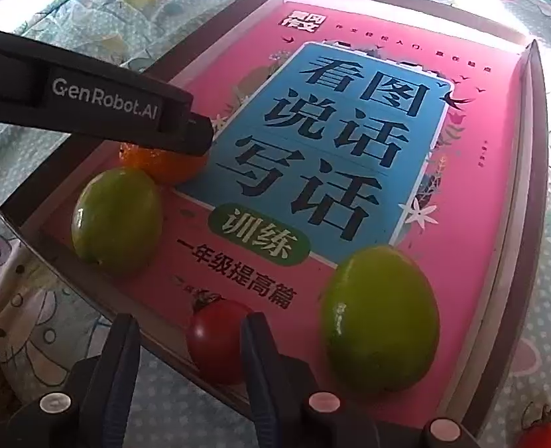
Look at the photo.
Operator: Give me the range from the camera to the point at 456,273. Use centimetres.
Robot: 17.0 cm.
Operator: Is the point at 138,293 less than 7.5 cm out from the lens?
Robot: Nope.
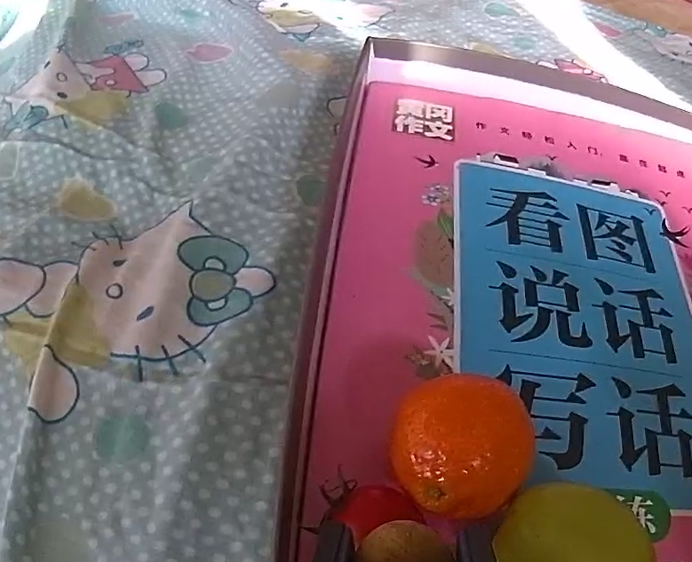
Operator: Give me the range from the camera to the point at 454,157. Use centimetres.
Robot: 26.3 cm.
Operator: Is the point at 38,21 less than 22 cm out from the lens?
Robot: Nope.
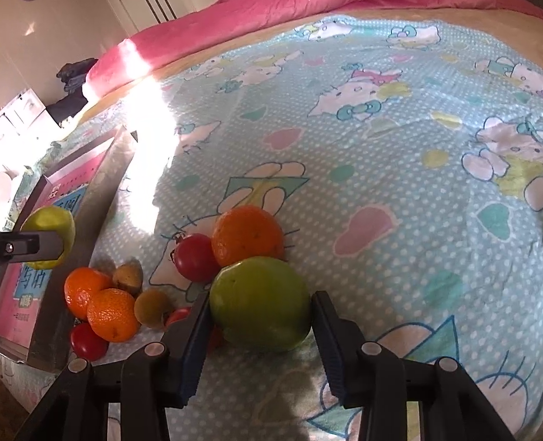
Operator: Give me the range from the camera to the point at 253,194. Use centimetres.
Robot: 19.4 cm.
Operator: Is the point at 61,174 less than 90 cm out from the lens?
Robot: Yep.
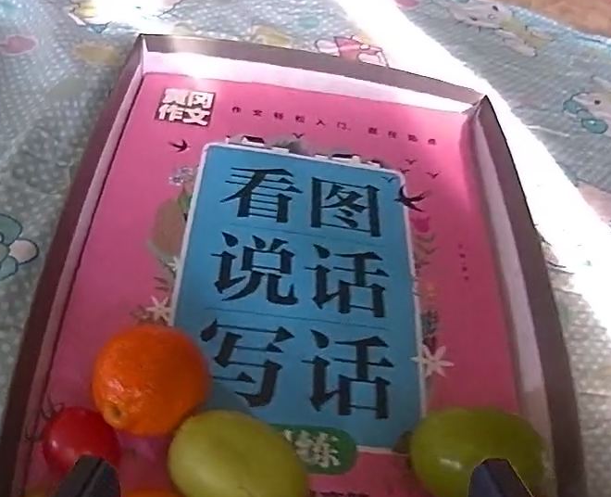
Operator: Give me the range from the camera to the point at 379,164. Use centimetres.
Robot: 33.2 cm.
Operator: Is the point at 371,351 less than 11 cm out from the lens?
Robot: Nope.
